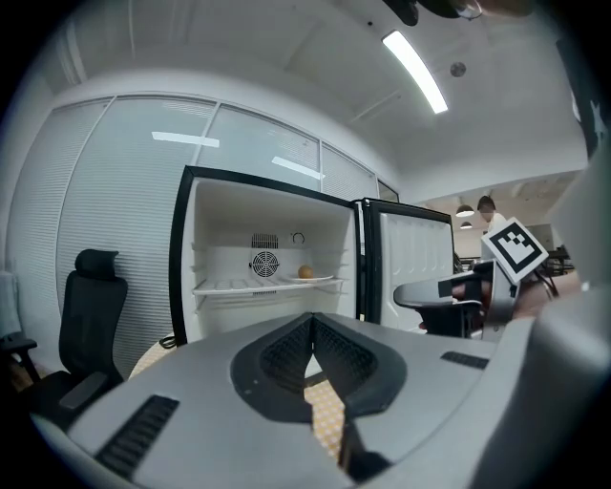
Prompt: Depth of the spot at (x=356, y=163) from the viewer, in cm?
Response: 174.8 cm

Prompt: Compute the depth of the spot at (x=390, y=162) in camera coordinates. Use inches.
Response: 92.5 in

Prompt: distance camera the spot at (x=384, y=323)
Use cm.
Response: 31.5 cm

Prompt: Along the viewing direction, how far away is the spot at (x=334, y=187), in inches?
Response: 58.4 in

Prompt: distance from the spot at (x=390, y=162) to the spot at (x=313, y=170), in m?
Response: 2.037 m

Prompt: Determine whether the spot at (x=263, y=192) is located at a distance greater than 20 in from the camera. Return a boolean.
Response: False

